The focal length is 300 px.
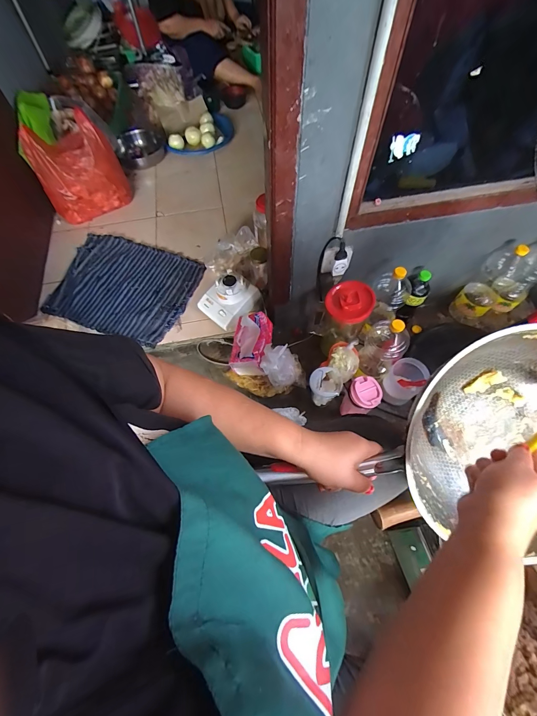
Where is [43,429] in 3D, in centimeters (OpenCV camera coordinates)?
(-12.1, 3.8, 16.3)

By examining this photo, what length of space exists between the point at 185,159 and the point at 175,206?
26.0cm

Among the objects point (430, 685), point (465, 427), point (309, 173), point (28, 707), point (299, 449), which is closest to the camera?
point (28, 707)

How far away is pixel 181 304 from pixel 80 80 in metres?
1.20

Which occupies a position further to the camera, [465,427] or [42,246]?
[42,246]

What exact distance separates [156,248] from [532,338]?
1.16 metres

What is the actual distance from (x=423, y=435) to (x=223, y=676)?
0.39m

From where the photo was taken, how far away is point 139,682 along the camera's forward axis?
154 millimetres

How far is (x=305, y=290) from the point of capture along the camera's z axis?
88.3cm

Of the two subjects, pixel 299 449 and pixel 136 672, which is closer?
pixel 136 672

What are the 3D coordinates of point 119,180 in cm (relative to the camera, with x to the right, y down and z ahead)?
(-57.8, -68.7, 116.5)

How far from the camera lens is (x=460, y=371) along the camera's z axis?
0.44 meters

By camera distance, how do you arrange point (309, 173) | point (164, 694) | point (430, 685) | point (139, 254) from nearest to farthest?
point (164, 694)
point (430, 685)
point (309, 173)
point (139, 254)

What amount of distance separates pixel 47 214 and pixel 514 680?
192.5 cm

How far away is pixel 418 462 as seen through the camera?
17.75 inches

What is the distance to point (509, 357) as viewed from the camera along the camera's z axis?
43.2 centimetres

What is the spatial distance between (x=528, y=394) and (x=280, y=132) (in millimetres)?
575

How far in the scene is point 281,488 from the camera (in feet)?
1.30

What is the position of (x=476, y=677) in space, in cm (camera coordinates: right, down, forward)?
(15.1, 23.2, 21.9)

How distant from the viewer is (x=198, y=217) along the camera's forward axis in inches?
48.26

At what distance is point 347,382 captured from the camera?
0.83m

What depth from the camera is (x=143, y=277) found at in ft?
3.64

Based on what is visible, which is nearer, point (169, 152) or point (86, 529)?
point (86, 529)
